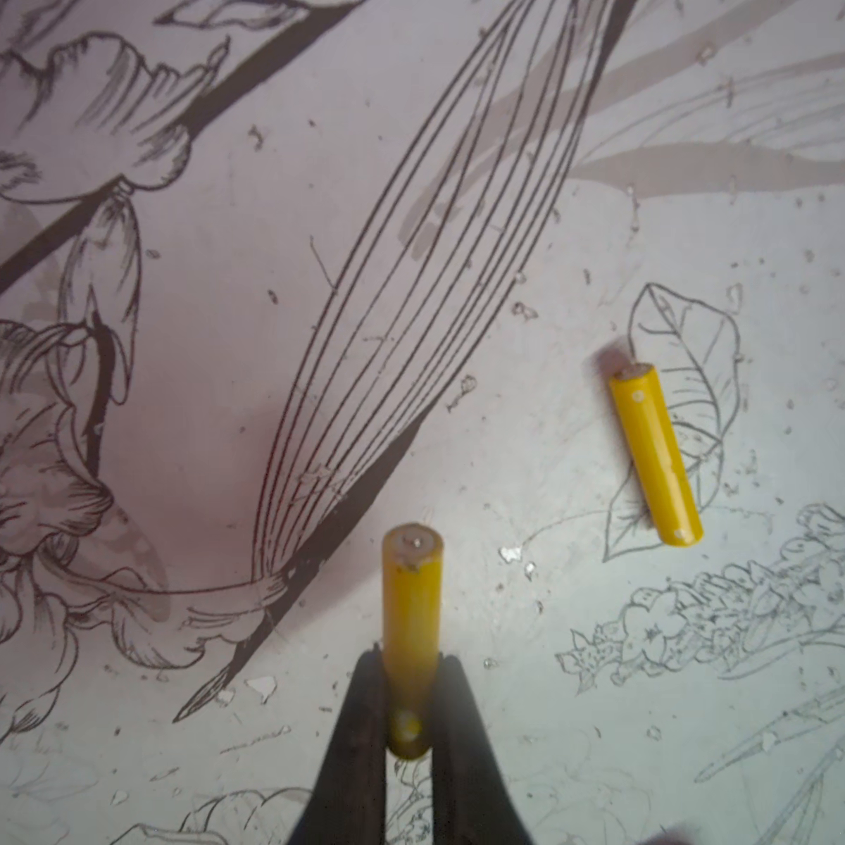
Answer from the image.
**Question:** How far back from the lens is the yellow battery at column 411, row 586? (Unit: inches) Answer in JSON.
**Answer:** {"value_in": 3}

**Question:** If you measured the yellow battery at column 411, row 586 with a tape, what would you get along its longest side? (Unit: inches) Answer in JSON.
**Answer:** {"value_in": 2}

